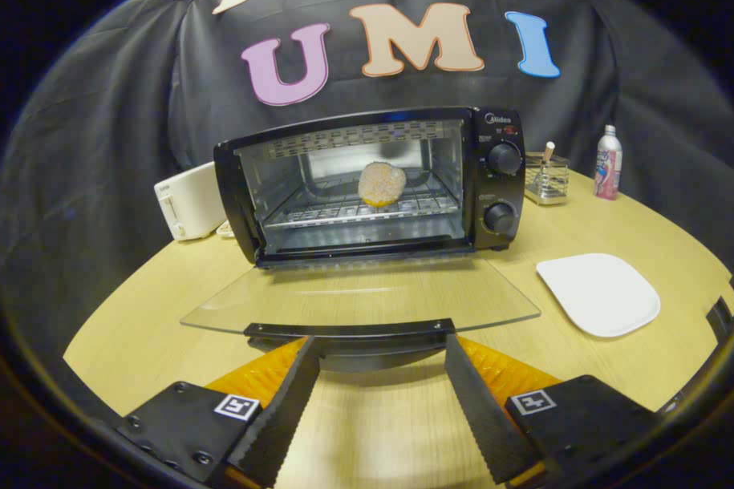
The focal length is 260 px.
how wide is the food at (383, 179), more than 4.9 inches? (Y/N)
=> N
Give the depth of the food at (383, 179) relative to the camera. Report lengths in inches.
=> 12.0 inches
